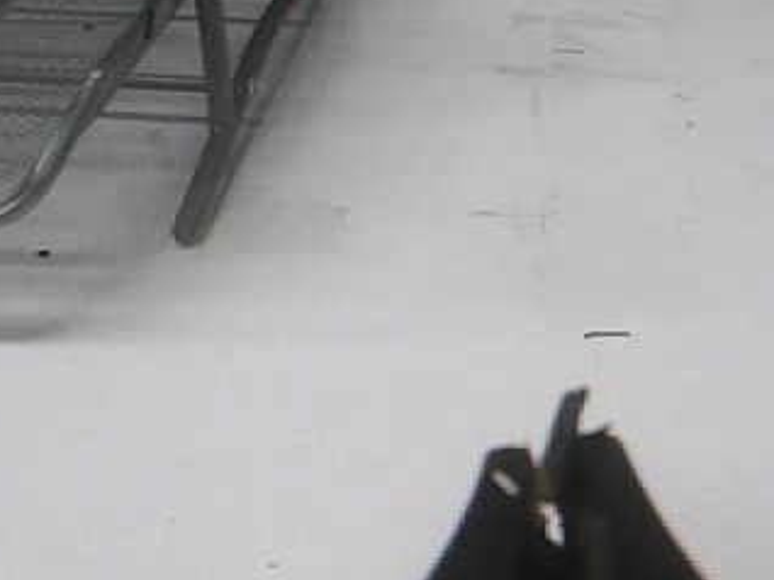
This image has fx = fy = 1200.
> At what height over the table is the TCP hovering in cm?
15.8
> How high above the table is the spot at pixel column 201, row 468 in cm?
0.0
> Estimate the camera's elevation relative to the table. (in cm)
24.8
